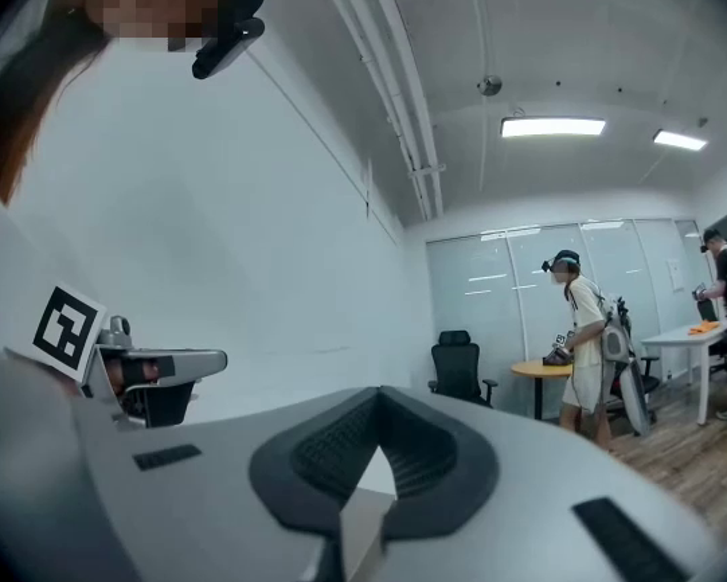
point x=303, y=328 vs point x=441, y=235 nearer:
point x=303, y=328
depth to point x=452, y=127 (m):
1.88
closer: point x=419, y=285 or point x=352, y=167:
point x=352, y=167
real distance point x=303, y=328 to point x=352, y=167 (m):
1.17
camera depth of point x=495, y=218 (m):
2.20
point x=335, y=258 distance from viewpoint (m):
1.01
point x=441, y=235 ↔ point x=452, y=127 distance (m):
1.38
spatial distance point x=495, y=218 to point x=419, y=285 (m):
1.33
